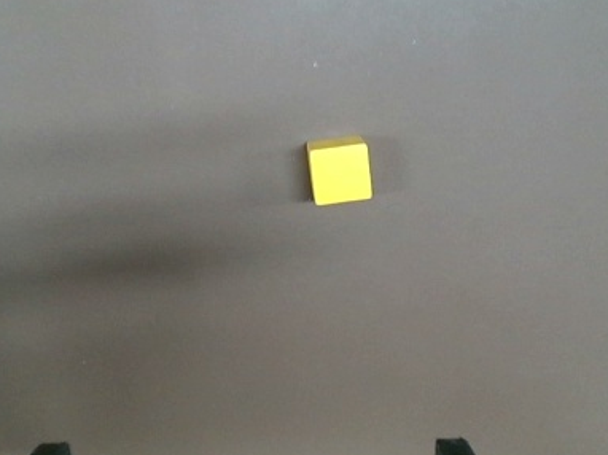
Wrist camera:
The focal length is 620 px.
Relative to the camera, the surface at column 569, row 72 sits at a depth of 56 cm.
Relative to the camera, the surface at column 541, row 341 sits at a depth of 64 cm.
Relative to the camera, the surface at column 494, row 398 sits at a depth of 66 cm.
Relative to the camera, the surface at column 237, row 388 sits at a depth of 65 cm.
Relative to the camera, the surface at column 328, row 336 sits at a depth of 63 cm.
